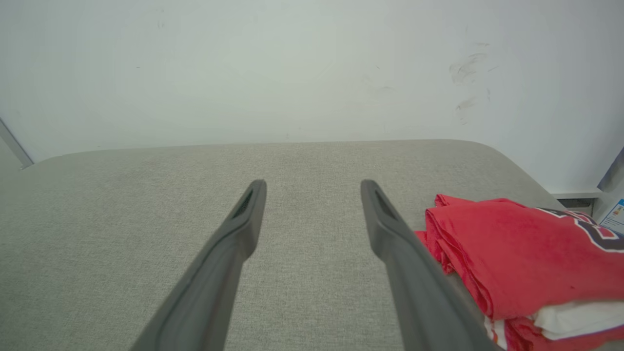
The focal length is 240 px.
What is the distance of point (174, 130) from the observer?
72.0cm

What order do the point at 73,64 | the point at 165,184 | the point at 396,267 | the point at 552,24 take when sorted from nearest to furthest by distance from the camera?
the point at 396,267 < the point at 165,184 < the point at 552,24 < the point at 73,64

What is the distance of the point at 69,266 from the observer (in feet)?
0.90

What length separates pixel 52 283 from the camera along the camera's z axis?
0.26 meters

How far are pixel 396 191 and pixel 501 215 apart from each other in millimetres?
129

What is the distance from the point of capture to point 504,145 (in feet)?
2.17

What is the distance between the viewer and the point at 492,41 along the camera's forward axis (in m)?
0.53

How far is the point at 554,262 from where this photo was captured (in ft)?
0.68

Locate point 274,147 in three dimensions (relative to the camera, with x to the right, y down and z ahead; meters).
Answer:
(-0.077, -0.053, 0.508)

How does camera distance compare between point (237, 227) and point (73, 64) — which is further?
point (73, 64)

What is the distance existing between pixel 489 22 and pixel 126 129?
1.02 m

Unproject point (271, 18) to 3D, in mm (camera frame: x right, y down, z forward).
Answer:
(-92, -359, 551)

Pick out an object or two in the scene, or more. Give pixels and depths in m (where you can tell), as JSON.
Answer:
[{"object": "garment", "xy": [516, 255], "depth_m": 0.220}, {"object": "blue-and-white label", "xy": [615, 214]}]

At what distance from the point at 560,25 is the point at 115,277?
0.94 metres

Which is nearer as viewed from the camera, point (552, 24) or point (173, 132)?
point (552, 24)

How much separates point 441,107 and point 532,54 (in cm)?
22.7

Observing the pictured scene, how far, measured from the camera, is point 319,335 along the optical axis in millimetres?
208

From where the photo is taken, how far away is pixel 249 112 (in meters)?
0.67
